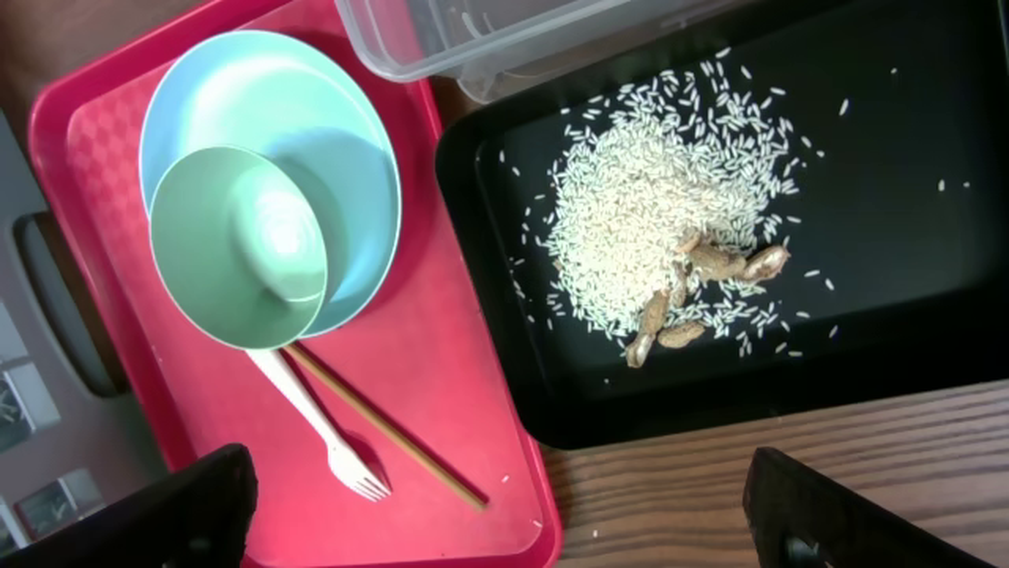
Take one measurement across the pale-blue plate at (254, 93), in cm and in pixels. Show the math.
Physical span ≈ 17.9 cm
Edges: (163, 77), (393, 254)
Span in the image = √((393 − 163)² + (254 − 77)²) = 290 px
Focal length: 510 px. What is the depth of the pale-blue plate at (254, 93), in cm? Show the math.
Distance = focal length × physical span / span in the image = 510 × 17.9 / 290 = 31.5 cm
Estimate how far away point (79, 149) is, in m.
0.36
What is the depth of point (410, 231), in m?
0.32
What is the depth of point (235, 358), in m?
0.37
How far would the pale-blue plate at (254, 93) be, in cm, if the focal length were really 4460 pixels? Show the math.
Distance = focal length × physical span / span in the image = 4460 × 17.9 / 290 = 275.3 cm
